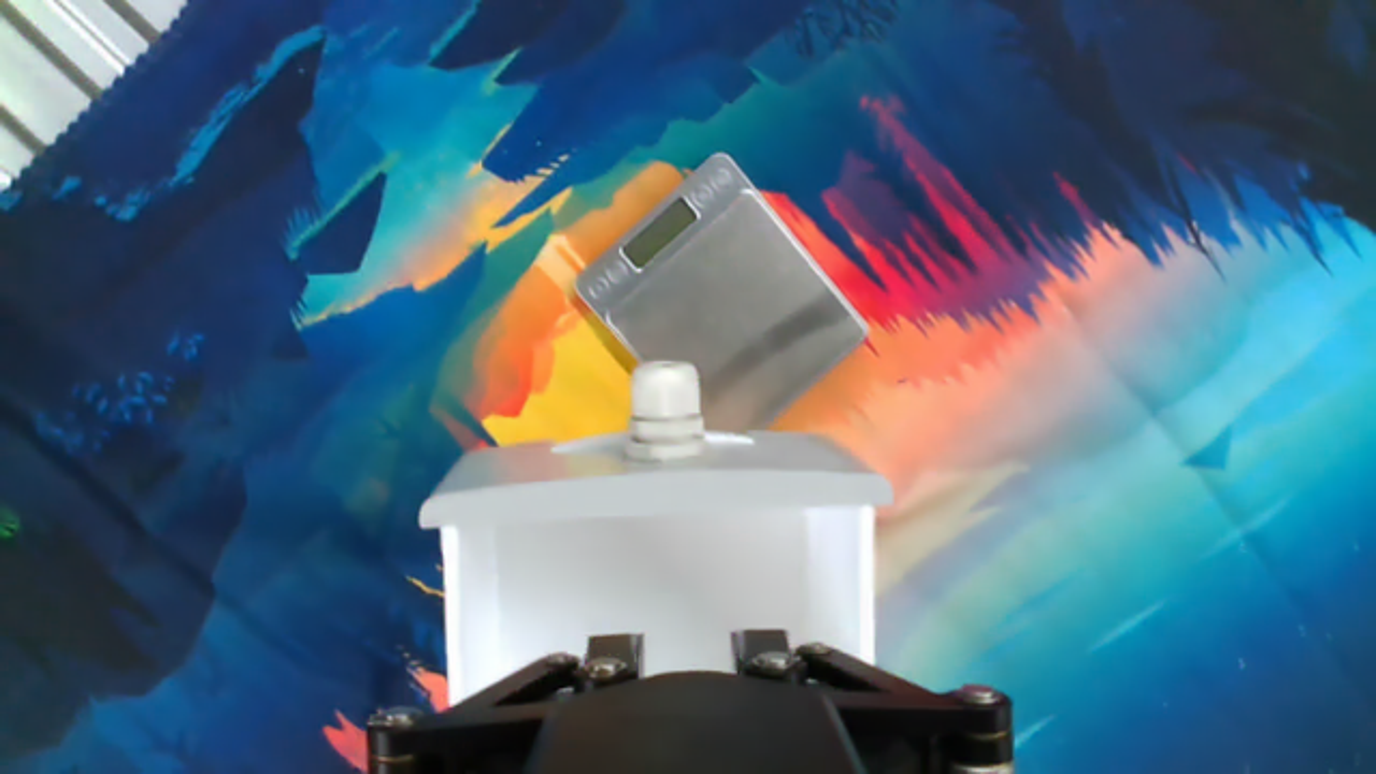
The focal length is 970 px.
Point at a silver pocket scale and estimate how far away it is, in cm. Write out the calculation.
Pixel: (710, 291)
Endpoints: (647, 218), (801, 393)
Span in the image = √((801 − 647)² + (393 − 218)²) = 233 px
Real span ≈ 12.7 cm
Distance = focal length × real span / span in the image = 970 × 12.7 / 233 = 52.9 cm
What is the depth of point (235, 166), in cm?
50.4
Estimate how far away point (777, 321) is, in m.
0.528
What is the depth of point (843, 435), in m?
0.558
